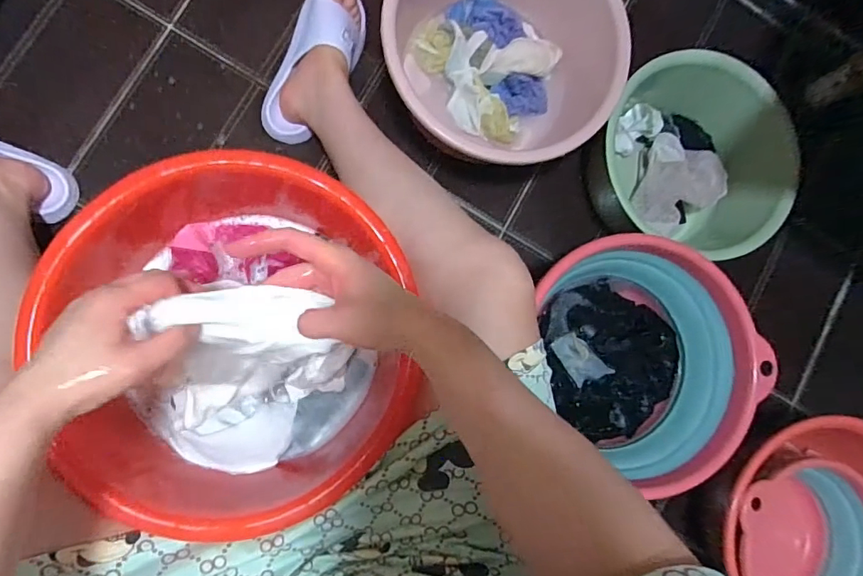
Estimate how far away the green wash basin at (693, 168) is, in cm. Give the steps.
Edge pixels: (584, 172), (799, 170)
Real span ≈ 34.1 cm
Span in pixels = sqrt((799 - 584)^2 + (172 - 170)^2) = 215 px
Focal length ≈ 480 px
Depth = focal length * real span / span in pixels = 480 * 34.1 / 215 = 76.1 cm
